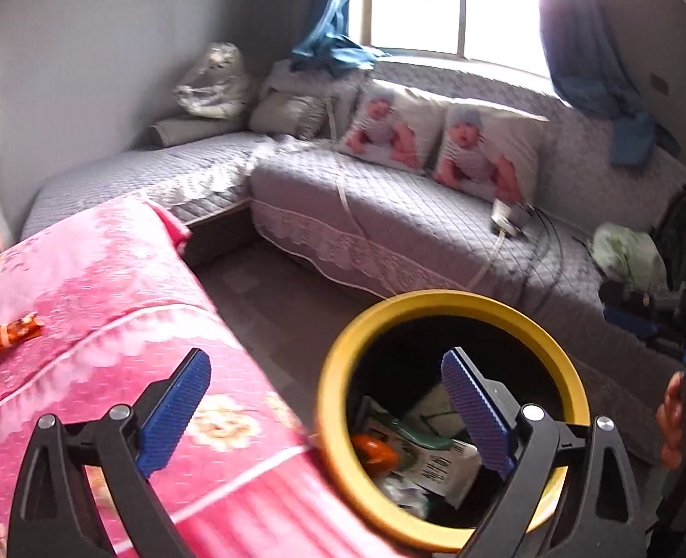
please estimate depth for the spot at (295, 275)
1185 millimetres
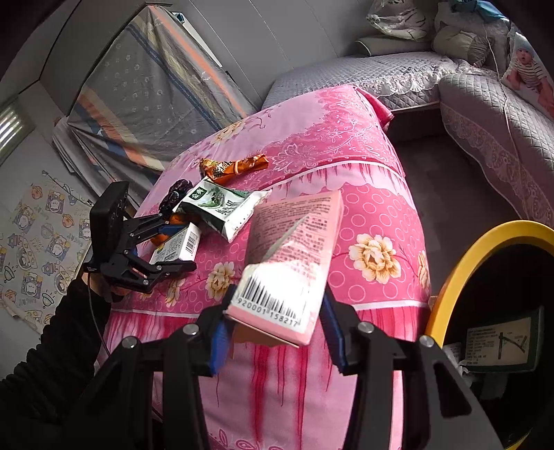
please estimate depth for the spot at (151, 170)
1687 millimetres
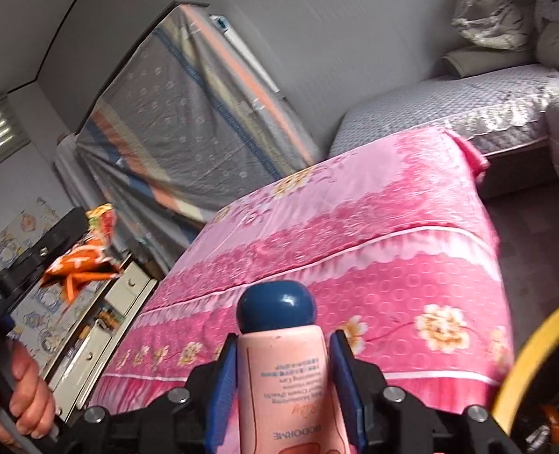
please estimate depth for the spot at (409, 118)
1047 millimetres
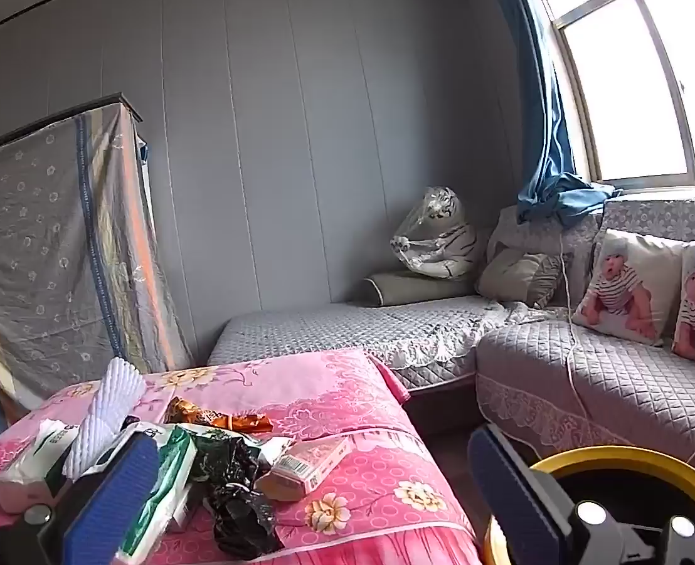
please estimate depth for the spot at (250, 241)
2088 millimetres
